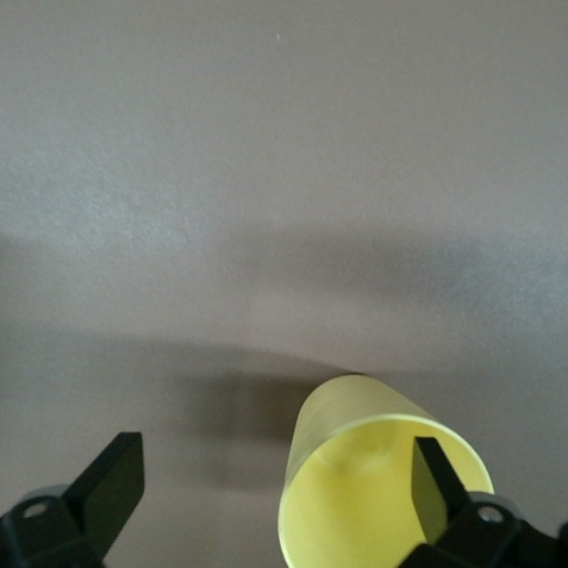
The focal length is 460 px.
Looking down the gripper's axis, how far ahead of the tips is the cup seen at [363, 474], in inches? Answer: ~2.8 inches
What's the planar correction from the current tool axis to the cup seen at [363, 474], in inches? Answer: 1.6 inches right and 1.6 inches down
